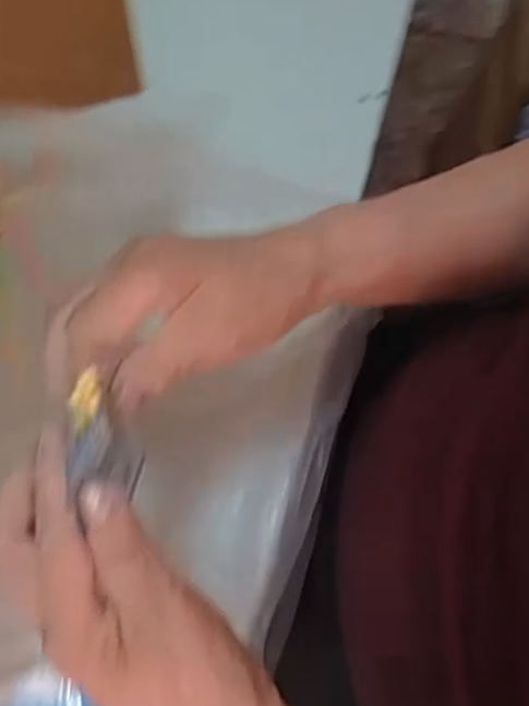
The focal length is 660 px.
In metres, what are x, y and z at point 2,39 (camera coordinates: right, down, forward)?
(-0.200, -0.239, 0.464)

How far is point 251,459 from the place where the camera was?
0.360 metres

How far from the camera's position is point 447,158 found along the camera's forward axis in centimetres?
134.6

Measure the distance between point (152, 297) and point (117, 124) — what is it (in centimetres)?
22.5

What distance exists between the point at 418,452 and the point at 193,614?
0.495 ft

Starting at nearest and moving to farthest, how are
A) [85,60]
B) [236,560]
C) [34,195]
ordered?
[236,560]
[34,195]
[85,60]

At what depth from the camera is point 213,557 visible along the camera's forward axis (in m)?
0.341

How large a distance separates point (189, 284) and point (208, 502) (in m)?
0.130

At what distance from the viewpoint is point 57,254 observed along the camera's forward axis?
17.21 inches

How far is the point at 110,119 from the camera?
0.434 m

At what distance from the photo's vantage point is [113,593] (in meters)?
0.240

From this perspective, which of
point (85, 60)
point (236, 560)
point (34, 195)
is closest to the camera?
point (236, 560)

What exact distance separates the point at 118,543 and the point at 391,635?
0.486ft

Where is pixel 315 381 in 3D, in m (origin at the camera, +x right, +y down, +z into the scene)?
(0.027, 0.015, 0.392)

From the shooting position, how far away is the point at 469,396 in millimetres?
331

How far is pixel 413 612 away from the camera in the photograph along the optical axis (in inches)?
12.67

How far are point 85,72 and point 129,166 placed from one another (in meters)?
0.122

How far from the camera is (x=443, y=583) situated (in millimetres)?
315

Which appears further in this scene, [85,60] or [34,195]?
[85,60]

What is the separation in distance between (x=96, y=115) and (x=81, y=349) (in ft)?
0.772

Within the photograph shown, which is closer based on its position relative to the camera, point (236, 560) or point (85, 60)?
point (236, 560)

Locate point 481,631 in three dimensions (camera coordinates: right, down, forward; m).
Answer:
(0.086, 0.113, 0.291)
